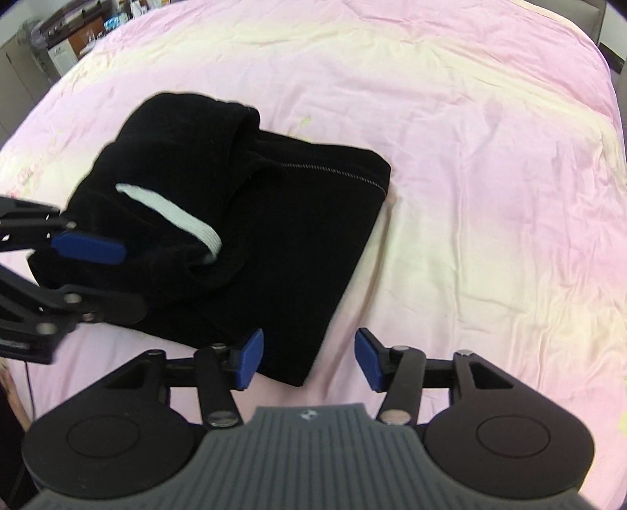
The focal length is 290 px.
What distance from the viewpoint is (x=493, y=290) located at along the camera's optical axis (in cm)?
24.4

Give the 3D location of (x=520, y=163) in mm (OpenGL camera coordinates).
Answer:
(284, 140, -308)

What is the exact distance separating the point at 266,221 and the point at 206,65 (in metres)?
0.46

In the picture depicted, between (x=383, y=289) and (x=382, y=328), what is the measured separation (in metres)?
0.04

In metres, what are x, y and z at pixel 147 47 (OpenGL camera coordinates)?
(-0.503, 0.659, -0.587)

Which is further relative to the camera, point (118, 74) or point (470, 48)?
point (118, 74)

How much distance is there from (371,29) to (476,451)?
745mm

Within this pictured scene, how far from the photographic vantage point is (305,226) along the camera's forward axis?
277 mm

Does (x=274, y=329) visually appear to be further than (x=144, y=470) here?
Yes

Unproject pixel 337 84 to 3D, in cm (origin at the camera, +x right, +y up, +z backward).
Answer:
(3.9, 28.9, -40.2)

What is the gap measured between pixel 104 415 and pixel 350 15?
849 millimetres

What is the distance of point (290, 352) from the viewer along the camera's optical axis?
236mm

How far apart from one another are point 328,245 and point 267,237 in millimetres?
59

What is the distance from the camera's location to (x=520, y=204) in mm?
288

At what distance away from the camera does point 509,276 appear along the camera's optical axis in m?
0.25

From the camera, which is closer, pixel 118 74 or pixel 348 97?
pixel 348 97

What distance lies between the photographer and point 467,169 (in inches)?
12.24

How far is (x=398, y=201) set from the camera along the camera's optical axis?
0.29m

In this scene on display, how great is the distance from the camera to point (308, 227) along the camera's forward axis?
0.28m

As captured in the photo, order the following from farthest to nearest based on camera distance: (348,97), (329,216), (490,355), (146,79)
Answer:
(146,79) > (348,97) > (329,216) > (490,355)

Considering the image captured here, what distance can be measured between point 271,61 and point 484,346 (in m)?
0.56

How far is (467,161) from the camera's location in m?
0.32

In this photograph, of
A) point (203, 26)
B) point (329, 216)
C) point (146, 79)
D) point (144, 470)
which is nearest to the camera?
point (144, 470)
